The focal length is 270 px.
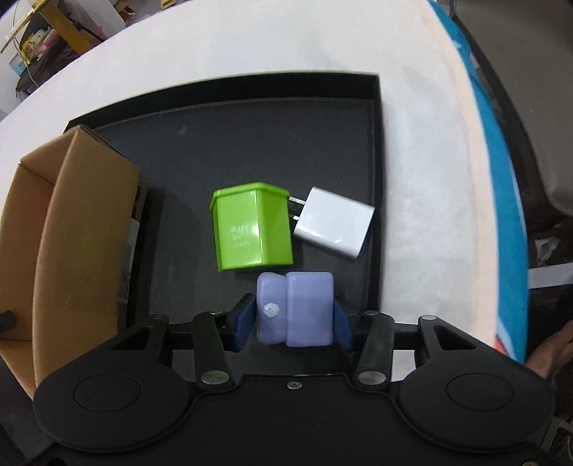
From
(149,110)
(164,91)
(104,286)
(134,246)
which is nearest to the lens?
(104,286)

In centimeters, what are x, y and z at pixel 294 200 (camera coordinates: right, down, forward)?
(-0.1, -2.7, 19.3)

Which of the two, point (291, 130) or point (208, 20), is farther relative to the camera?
point (208, 20)

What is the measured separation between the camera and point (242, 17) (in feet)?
0.918

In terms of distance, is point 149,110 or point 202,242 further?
point 149,110

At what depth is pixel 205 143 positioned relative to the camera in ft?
0.744

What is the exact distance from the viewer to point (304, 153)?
209 millimetres

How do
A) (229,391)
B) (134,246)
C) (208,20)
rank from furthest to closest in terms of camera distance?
(208,20)
(134,246)
(229,391)

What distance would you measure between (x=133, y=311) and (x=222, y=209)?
137mm

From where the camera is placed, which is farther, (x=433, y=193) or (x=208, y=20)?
(x=208, y=20)

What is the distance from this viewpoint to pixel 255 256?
0.496ft

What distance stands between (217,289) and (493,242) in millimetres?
217

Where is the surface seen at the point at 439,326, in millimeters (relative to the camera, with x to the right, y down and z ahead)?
(50, 31, 80)

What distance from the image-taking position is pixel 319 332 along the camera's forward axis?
12.0cm

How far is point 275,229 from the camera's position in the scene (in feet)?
0.524

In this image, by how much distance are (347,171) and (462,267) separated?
0.373 feet

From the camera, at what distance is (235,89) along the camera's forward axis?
0.220m

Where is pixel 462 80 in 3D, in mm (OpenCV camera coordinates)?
(168, -159, 197)

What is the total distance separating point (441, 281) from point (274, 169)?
0.503 ft

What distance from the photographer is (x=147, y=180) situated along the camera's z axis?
22.9 cm

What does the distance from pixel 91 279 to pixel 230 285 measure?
0.108 m

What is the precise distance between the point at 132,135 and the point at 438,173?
31.4 centimetres

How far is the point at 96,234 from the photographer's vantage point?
15.4 cm
